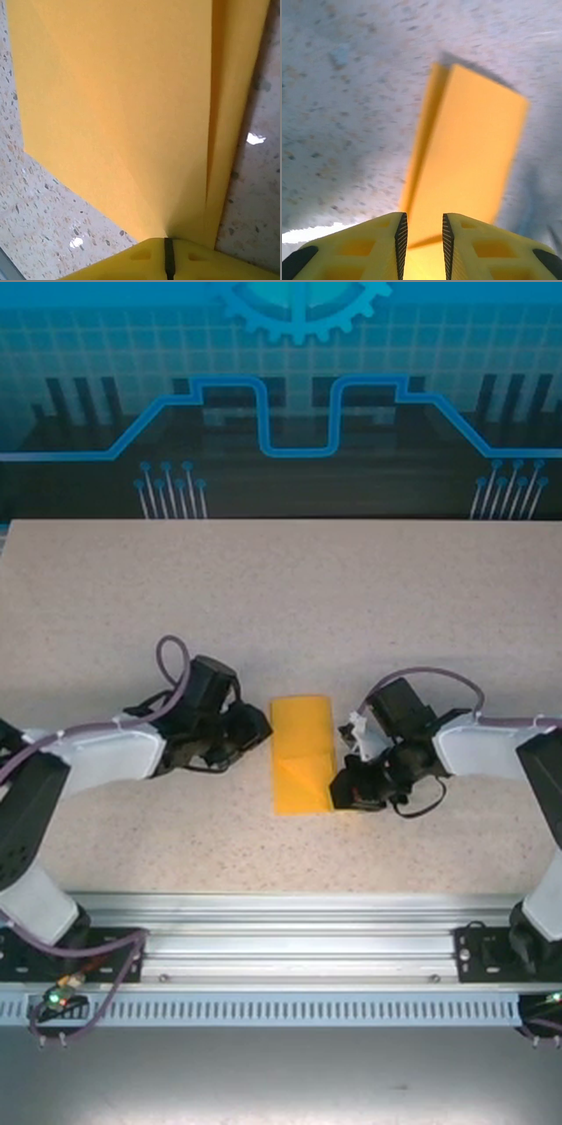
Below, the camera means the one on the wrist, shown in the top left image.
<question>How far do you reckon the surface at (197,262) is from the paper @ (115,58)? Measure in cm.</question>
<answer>It comes to 5.3 cm.</answer>
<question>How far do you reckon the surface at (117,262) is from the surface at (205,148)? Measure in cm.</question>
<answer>It comes to 3.3 cm.</answer>
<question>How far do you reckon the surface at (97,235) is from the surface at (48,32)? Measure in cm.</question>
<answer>It comes to 7.5 cm.</answer>
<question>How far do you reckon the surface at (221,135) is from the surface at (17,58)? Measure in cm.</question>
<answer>It comes to 8.9 cm.</answer>
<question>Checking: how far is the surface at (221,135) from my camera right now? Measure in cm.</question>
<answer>Around 6.7 cm.</answer>
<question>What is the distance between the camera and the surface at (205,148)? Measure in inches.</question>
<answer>Estimated at 2.8 in.</answer>
